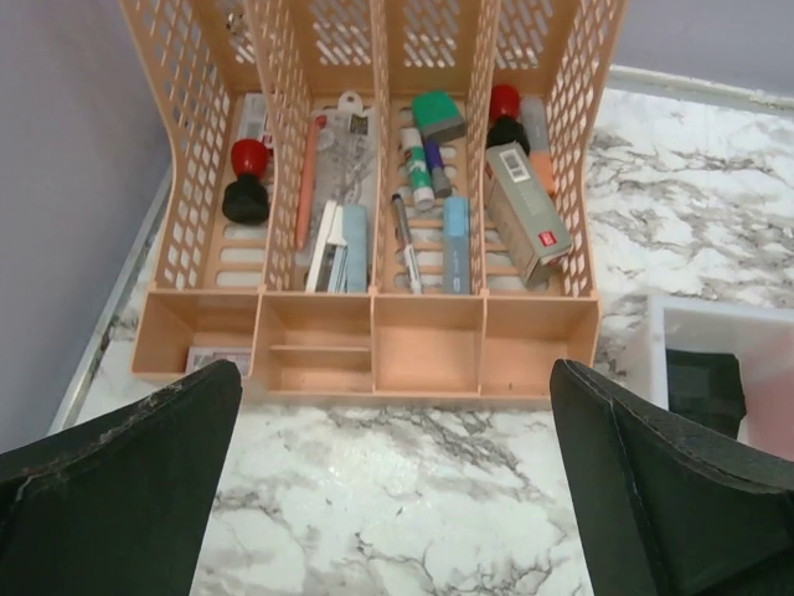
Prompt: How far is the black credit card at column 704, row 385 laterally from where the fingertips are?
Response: right: 24.1 centimeters

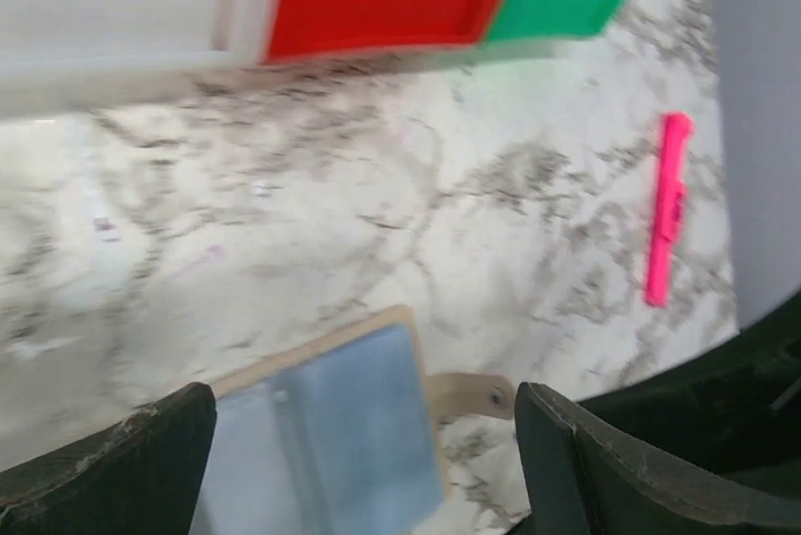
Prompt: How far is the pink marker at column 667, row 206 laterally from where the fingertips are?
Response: right: 22.9 centimeters

